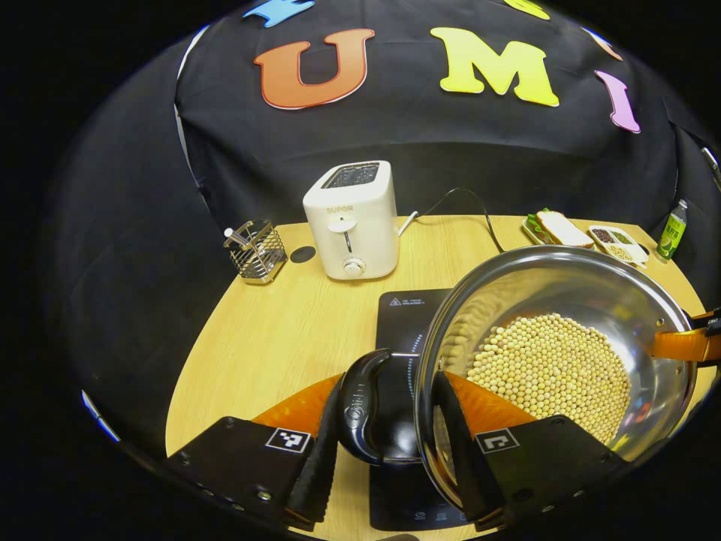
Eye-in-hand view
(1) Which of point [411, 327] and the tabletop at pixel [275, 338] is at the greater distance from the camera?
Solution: the tabletop at pixel [275, 338]
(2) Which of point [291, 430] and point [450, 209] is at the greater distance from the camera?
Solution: point [450, 209]
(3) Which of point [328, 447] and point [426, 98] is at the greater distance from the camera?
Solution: point [426, 98]
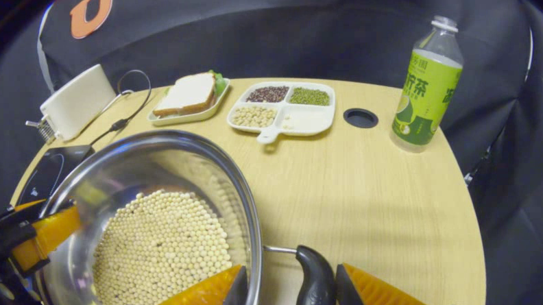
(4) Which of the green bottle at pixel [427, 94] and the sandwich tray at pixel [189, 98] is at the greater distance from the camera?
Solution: the sandwich tray
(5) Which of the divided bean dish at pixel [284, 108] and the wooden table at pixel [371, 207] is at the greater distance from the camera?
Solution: the divided bean dish
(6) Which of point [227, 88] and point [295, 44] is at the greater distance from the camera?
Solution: point [295, 44]
